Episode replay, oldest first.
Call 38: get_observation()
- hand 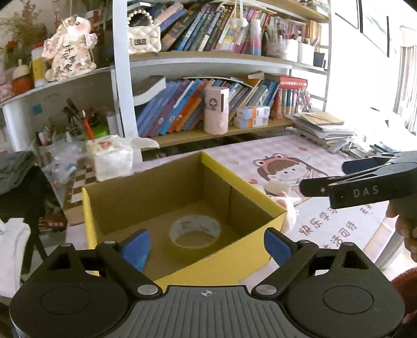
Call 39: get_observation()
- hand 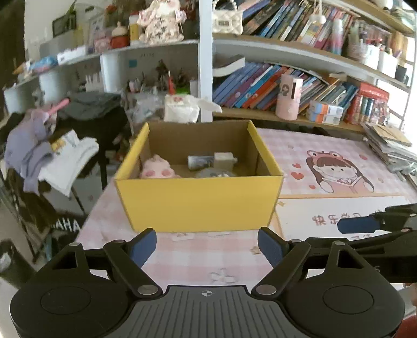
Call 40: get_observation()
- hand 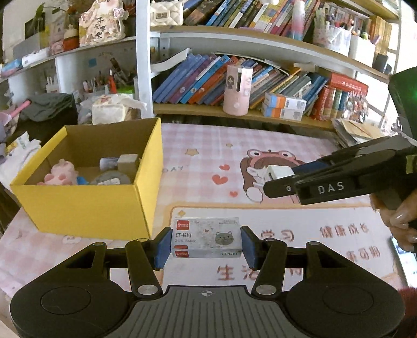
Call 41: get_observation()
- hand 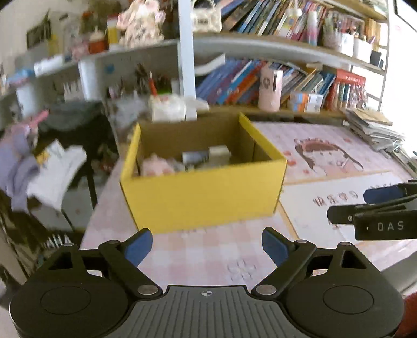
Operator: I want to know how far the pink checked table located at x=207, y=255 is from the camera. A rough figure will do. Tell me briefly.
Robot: Maybe 29 cm.
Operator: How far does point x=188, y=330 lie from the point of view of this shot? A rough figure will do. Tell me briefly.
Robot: I'd estimate 4 cm.
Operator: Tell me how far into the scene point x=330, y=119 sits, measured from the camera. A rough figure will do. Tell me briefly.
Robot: 82 cm.
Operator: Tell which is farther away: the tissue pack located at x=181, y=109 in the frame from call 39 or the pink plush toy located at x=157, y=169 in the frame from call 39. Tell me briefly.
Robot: Probably the tissue pack.
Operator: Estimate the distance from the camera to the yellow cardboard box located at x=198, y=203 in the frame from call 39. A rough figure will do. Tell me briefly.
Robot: Looks like 29 cm.
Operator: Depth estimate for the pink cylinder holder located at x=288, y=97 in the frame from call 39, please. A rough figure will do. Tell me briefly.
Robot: It's 65 cm away.
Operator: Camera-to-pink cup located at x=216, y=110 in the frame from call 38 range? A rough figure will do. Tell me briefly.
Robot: 66 cm or so.
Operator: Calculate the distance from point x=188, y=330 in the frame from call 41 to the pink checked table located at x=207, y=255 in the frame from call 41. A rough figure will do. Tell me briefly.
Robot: Straight line: 26 cm.
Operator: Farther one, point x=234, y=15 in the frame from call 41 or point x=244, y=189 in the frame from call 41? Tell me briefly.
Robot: Point x=234, y=15 in the frame from call 41 is more distant.
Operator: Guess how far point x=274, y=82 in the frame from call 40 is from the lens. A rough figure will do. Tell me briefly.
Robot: About 66 cm.
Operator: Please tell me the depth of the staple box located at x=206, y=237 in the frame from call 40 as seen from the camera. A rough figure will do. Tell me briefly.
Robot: Roughly 14 cm from the viewpoint.
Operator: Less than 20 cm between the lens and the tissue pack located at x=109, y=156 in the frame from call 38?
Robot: No
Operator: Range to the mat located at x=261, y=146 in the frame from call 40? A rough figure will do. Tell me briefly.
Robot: Approximately 57 cm.
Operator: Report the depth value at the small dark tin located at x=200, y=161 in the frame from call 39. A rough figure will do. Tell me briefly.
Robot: The depth is 47 cm.
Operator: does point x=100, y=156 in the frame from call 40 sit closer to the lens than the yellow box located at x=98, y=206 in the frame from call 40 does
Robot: No
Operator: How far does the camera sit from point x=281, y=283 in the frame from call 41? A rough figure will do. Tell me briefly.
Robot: Estimated at 6 cm.
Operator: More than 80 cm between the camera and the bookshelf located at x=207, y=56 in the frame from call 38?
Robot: No
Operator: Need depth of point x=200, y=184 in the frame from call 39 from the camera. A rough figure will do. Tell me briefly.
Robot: 27 cm.
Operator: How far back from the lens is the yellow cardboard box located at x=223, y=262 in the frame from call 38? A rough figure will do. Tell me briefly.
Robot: Roughly 21 cm from the viewpoint.
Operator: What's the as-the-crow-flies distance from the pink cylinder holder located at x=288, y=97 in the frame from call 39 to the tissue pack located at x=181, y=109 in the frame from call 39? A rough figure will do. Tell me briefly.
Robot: It comes to 39 cm.
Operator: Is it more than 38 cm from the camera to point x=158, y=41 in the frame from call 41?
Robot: Yes
